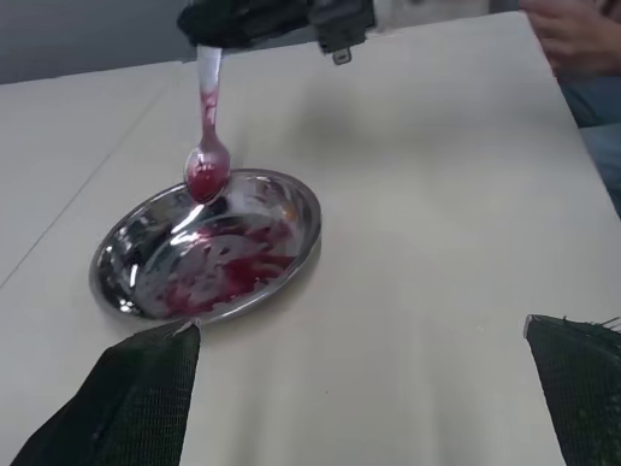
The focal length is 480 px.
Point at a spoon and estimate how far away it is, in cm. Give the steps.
Location: (207, 167)
Edge pixels: (207, 47), (207, 202)
Span in the image = 202 - 47 = 155 px
Physical span ≈ 9.5 cm
Depth = focal length · physical span / span in the image = 480 · 9.5 / 155 = 29.4 cm
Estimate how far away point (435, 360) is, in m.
0.223
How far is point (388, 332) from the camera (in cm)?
23.9
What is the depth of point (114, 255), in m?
0.291
